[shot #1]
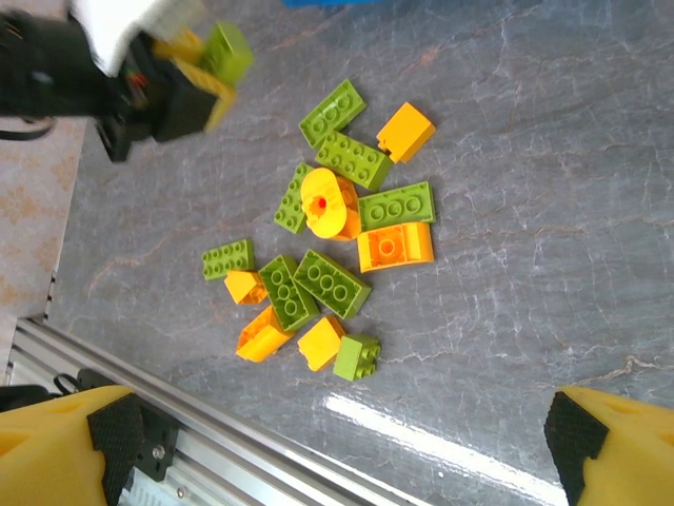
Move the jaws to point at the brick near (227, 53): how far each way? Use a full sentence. Relative to where the gripper currently aims, the brick near (227, 53) lies 3.3 inches left and 2.8 inches up.
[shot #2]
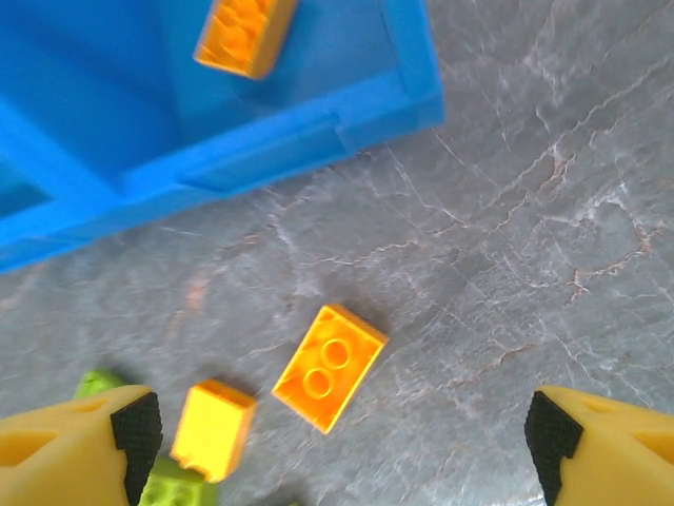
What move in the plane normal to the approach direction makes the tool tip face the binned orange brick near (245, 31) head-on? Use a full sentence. Aiming the tool tip at the binned orange brick near (245, 31) without moving forward requires 1.9 inches left and 3.2 inches up.
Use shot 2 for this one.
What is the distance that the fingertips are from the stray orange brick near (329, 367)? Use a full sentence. The stray orange brick near (329, 367) lies roughly 3.8 inches from the fingertips.
